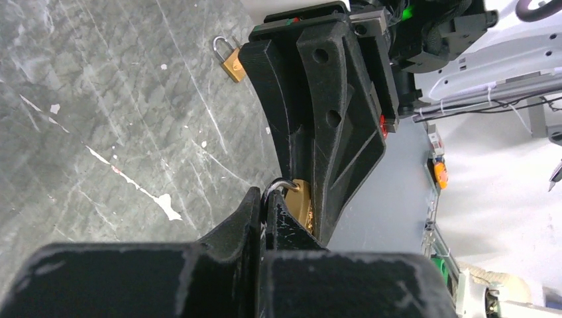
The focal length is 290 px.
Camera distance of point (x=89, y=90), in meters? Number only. 0.259
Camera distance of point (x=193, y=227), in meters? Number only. 0.316
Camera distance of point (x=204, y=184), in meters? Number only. 0.331
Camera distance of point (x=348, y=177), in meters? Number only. 0.186
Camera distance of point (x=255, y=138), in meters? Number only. 0.393
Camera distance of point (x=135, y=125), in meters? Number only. 0.284
